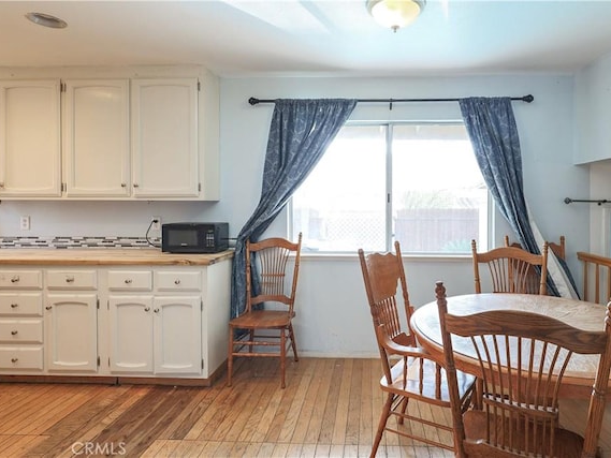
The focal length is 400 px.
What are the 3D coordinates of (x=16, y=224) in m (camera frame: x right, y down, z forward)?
(-2.45, -0.04, 3.52)

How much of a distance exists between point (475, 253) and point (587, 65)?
177 cm

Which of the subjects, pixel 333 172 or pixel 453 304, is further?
pixel 333 172

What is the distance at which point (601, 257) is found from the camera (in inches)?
112

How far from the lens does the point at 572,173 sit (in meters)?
3.17

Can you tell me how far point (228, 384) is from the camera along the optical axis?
284 cm

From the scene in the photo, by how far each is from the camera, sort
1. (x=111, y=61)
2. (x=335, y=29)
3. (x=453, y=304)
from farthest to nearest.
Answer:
(x=111, y=61)
(x=335, y=29)
(x=453, y=304)

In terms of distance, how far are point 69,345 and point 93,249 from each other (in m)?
0.86

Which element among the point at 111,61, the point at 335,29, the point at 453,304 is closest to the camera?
the point at 453,304

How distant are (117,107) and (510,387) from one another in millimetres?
3147

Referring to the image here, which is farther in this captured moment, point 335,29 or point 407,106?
point 407,106

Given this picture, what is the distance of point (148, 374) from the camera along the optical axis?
2843 millimetres

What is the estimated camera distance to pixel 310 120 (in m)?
3.27

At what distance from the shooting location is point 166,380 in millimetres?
2851

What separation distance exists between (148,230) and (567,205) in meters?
3.43

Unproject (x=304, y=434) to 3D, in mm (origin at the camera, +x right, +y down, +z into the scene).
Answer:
(-4, 1126, 2212)

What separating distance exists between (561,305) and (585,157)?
156 centimetres

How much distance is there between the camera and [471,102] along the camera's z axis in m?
3.15

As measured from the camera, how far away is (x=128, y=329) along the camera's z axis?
2828mm

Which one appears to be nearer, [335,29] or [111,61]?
[335,29]

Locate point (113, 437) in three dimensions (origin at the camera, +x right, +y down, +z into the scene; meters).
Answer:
(-1.03, 1.12, 2.22)

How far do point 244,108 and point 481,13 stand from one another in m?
1.91

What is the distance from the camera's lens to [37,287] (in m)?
2.85
